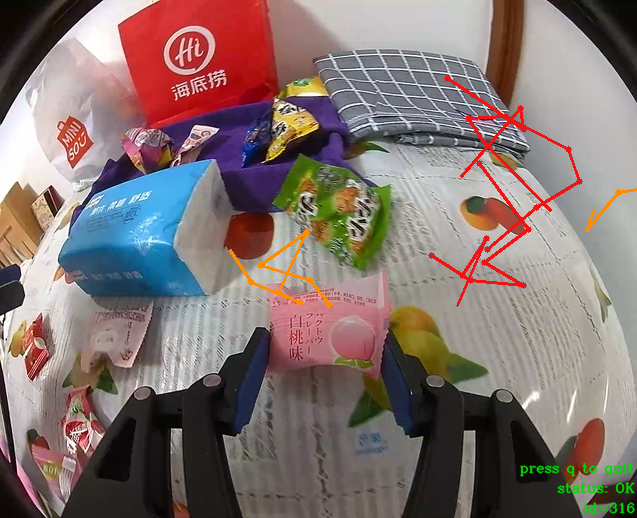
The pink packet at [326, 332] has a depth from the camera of 4 inches.
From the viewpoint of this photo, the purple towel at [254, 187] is 7 inches away.
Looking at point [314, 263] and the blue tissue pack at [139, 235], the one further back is point [314, 263].
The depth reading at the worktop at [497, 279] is 6 inches.
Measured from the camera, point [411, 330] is 5 inches away.
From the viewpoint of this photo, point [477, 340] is 5 inches away.
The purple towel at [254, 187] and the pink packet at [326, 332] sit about 5 inches from each other.
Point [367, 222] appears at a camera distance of 6 inches.
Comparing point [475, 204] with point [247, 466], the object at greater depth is point [475, 204].
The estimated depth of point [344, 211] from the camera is 6 inches.
